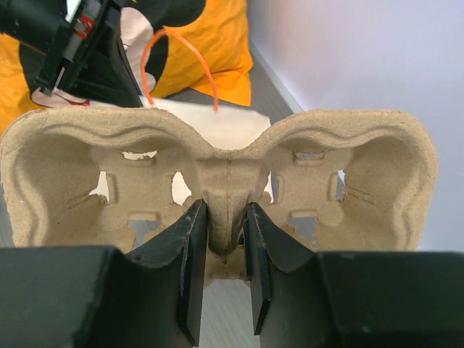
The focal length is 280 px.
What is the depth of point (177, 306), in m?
0.064
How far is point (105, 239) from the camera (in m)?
0.172
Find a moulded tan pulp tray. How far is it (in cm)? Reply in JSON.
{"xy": [56, 150], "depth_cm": 13.9}
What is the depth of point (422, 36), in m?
0.429
